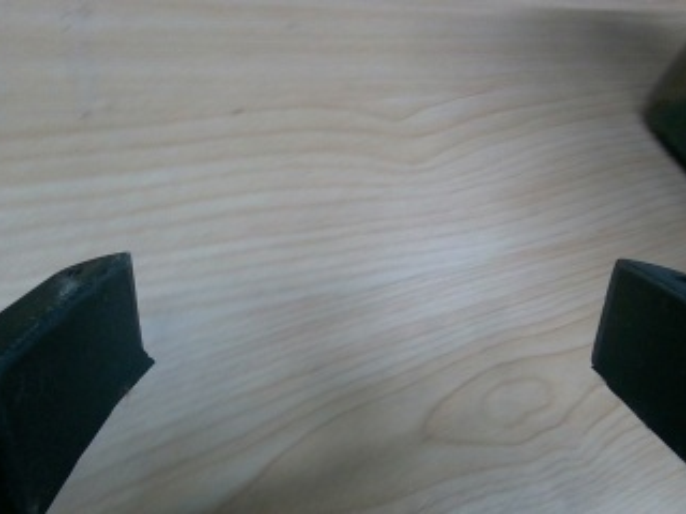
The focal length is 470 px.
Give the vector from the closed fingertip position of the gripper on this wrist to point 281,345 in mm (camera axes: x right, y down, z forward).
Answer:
(-22, 18, 17)

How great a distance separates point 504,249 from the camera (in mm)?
171

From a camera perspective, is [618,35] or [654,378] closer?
[654,378]

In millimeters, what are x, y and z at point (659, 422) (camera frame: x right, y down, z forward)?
(52, 28, 79)

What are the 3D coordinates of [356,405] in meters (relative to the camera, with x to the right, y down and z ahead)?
(0.004, 0.041, 0.128)

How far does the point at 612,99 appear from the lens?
9.70 inches

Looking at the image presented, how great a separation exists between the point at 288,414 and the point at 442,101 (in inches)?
6.14

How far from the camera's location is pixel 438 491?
0.395 feet

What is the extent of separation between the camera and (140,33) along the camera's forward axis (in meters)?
0.20

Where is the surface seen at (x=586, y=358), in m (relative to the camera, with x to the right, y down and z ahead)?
(0.078, 0.033, 0.153)

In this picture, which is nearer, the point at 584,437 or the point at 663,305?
the point at 663,305

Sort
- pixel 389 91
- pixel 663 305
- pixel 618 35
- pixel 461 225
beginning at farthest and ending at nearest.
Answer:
pixel 618 35 > pixel 389 91 > pixel 461 225 > pixel 663 305

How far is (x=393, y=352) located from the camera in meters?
0.14

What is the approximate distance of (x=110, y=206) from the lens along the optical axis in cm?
14.6

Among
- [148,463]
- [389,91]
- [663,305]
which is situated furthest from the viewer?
[389,91]

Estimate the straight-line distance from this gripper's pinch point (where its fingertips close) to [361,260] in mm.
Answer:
41

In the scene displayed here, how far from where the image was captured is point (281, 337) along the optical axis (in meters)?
0.13

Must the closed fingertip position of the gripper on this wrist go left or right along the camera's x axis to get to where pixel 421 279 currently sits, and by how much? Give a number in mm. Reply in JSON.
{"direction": "right", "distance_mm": 21}

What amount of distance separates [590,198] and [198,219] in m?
0.16

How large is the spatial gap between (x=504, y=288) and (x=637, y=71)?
0.19 meters

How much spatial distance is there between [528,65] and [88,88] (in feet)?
0.69

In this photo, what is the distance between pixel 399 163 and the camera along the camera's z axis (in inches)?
7.27

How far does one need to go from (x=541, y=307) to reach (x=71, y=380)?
14.2 centimetres

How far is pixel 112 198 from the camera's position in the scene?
0.484ft

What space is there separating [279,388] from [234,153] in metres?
0.09

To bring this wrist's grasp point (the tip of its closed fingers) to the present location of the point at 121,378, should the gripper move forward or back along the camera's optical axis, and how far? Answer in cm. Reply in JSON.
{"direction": "back", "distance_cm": 3.2}

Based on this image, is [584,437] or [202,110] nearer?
[584,437]
